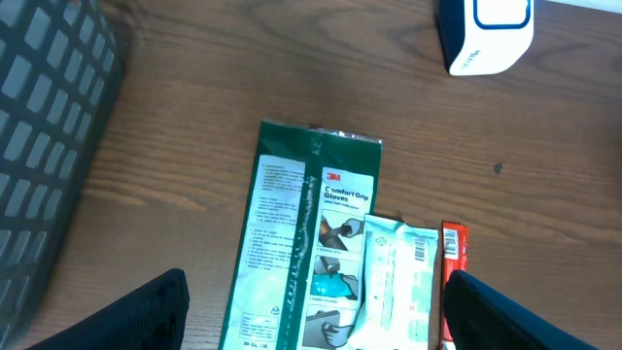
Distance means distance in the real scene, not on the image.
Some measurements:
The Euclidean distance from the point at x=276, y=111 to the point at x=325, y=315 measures 8.9 inches.
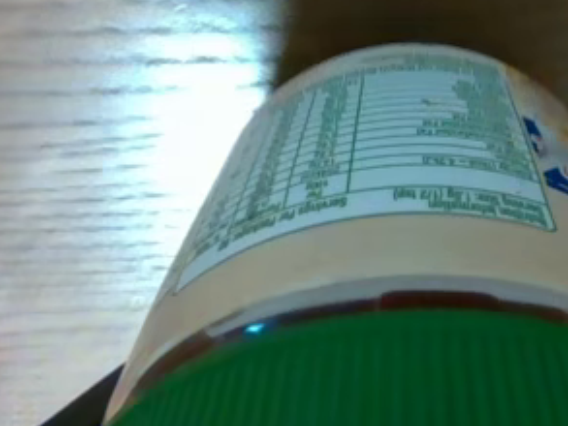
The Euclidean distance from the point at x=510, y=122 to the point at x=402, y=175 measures 0.8 inches.
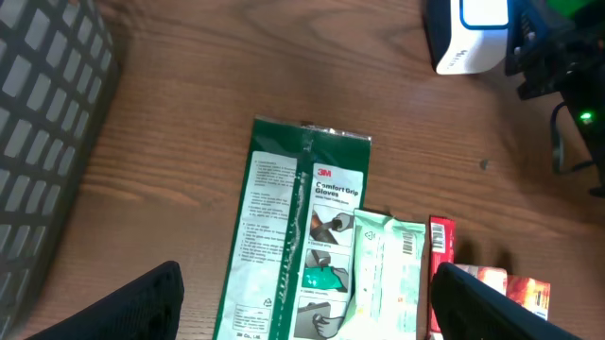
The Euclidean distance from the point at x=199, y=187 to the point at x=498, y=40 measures 15.3 inches.
